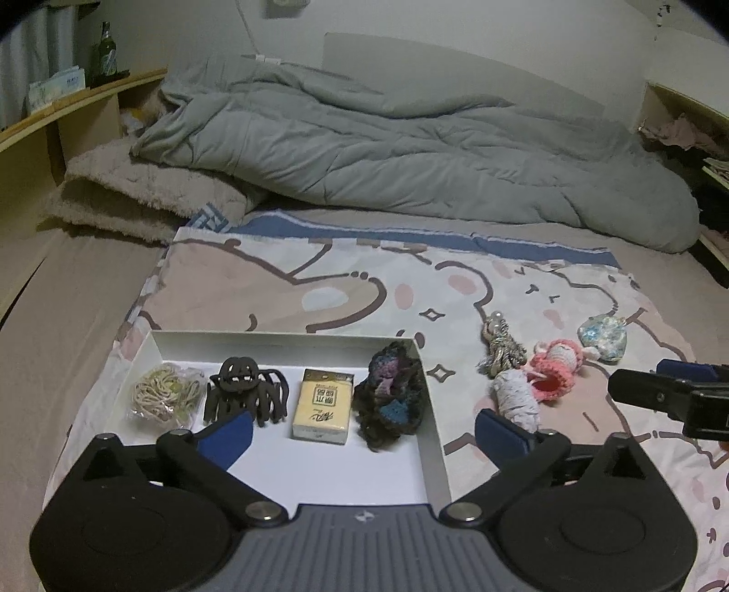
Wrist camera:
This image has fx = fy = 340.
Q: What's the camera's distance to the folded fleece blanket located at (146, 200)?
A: 19.7 inches
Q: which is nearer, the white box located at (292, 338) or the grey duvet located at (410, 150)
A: The white box
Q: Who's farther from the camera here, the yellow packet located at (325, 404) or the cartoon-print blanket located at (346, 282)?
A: The cartoon-print blanket
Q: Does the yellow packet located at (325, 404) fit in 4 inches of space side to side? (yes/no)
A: Yes
